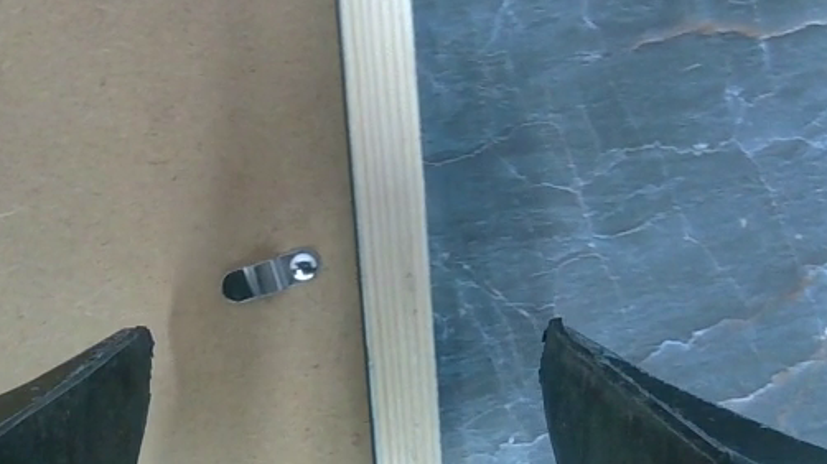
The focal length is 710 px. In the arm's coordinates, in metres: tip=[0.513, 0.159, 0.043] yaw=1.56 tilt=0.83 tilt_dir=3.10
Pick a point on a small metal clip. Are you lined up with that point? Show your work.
Small metal clip: pixel (251, 283)
Spot straight below the gripper: (342, 325)
Gap right in the picture ≈ -0.022 m
Gap up in the picture ≈ 0.010 m
Picture right, in the arm's axes = (cos(yaw), sin(yaw)) = (cos(1.56), sin(1.56)) = (0.011, 1.000)
Picture up, in the arm's axes = (-sin(yaw), cos(yaw)) = (-1.000, 0.011)
Move = gap right × picture right + gap up × picture up = -0.022 × (0.011, 1.000) + 0.010 × (-1.000, 0.011) = (-0.010, -0.022) m
Target = tip + move = (0.513, 0.159) + (-0.010, -0.022) = (0.503, 0.137) m
Length of the move = √((-0.010)² + (-0.022)²) = 0.024 m
Lined up (within 0.02 m)? 0.024 ≥ 0.02, so no
